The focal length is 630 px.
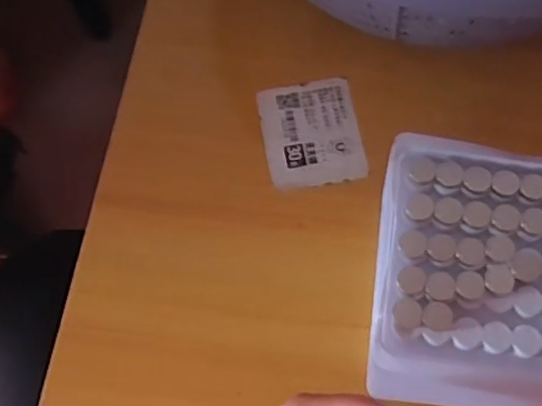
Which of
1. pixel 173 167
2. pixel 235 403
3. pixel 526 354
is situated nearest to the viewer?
pixel 526 354

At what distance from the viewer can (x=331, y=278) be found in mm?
298

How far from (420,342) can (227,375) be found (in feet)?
0.30

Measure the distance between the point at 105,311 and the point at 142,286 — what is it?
20 millimetres

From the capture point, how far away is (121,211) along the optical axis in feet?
1.02

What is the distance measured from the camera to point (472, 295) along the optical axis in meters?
0.24

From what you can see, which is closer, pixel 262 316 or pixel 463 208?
pixel 463 208

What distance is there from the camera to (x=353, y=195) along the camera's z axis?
310 millimetres

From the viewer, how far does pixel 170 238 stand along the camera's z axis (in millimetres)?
308

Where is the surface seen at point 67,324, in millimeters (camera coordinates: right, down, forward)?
(-93, 56, 300)

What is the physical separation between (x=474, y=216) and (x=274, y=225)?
0.10m

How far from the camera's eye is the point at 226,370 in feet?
0.94

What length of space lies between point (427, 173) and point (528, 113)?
11.1 cm

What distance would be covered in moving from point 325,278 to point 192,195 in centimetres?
7.7

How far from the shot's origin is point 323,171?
12.48 inches

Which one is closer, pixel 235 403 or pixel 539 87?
pixel 235 403

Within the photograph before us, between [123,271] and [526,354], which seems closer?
[526,354]

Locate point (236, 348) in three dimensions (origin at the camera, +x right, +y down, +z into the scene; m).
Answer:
(-0.015, 0.066, 0.291)

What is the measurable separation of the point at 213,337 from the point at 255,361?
2.3 cm

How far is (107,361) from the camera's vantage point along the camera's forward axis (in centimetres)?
29.4

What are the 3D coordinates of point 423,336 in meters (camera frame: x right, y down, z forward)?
(0.059, 0.051, 0.240)

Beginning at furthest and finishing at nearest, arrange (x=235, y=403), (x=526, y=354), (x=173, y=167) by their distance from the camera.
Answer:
1. (x=173, y=167)
2. (x=235, y=403)
3. (x=526, y=354)

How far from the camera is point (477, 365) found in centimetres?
23.8
